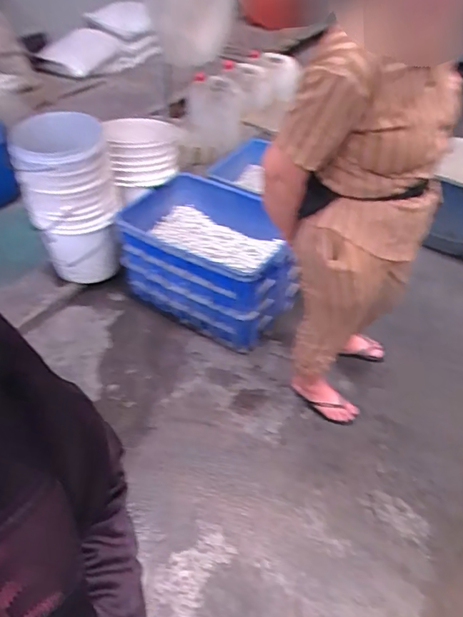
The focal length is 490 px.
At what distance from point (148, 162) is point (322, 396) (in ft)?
3.446

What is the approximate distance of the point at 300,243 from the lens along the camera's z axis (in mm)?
1164

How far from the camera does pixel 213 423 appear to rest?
1.574m

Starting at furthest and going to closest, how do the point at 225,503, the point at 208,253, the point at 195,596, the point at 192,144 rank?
the point at 192,144 → the point at 208,253 → the point at 225,503 → the point at 195,596

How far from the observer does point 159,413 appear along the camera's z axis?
1608 millimetres

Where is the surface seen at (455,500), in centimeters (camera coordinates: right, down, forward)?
(66.9, 57.5, 147.0)

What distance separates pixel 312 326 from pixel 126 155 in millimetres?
935

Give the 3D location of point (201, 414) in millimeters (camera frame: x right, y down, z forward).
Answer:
(-97, 346, 1603)

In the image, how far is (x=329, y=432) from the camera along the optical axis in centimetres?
156.9

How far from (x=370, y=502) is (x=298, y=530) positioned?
23.0 centimetres

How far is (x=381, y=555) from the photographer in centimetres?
130.7

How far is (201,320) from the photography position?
1.814 meters

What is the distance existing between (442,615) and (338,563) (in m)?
0.282

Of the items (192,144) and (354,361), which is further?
(192,144)

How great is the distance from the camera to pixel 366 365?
5.764 feet

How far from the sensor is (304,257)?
117.1cm

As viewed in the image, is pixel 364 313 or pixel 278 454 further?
pixel 278 454

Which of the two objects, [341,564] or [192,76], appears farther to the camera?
[192,76]

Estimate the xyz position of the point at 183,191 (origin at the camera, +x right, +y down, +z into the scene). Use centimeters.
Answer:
(-18.5, -45.6, 192.0)

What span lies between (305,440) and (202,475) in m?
0.345

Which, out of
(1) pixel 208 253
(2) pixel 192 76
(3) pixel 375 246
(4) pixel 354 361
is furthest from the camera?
(2) pixel 192 76

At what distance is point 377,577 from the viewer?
126.6cm

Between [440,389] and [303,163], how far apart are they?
3.745 feet
